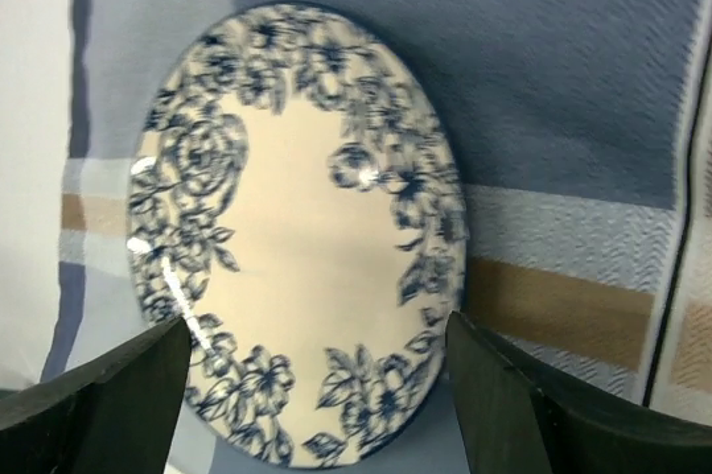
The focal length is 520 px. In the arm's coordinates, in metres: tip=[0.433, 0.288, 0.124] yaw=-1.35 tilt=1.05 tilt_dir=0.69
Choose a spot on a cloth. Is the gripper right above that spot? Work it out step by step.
Cloth: at (563, 57)
Where the gripper would land: (430, 309)
Error right in the picture ≈ 0.052 m
Error up in the picture ≈ 0.083 m
Picture right, in the arm's axes = (cos(yaw), sin(yaw)) = (cos(-1.35), sin(-1.35)) = (0.219, -0.976)
Picture up, in the arm's axes = (-sin(yaw), cos(yaw)) = (0.976, 0.219)
Move = error right · picture right + error up · picture up = 0.052 · (0.219, -0.976) + 0.083 · (0.976, 0.219) = (0.092, -0.033) m
Target = tip + move = (0.433, 0.288) + (0.092, -0.033) = (0.525, 0.255) m
Distance to move = √(0.092² + (-0.033)²) = 0.098 m
Lined up (within 0.02 m)? 0.098 ≥ 0.02, so no
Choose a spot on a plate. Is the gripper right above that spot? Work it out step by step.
Plate: at (296, 203)
Where the gripper would land: (430, 309)
Error right in the picture ≈ -0.072 m
Error up in the picture ≈ 0.046 m
Picture right, in the arm's axes = (cos(yaw), sin(yaw)) = (cos(-1.35), sin(-1.35)) = (0.219, -0.976)
Picture up, in the arm's axes = (-sin(yaw), cos(yaw)) = (0.976, 0.219)
Move = error right · picture right + error up · picture up = -0.072 · (0.219, -0.976) + 0.046 · (0.976, 0.219) = (0.029, 0.080) m
Target = tip + move = (0.433, 0.288) + (0.029, 0.080) = (0.462, 0.368) m
Distance to move = √(0.029² + 0.080²) = 0.085 m
Lined up (within 0.02 m)? 0.085 ≥ 0.02, so no
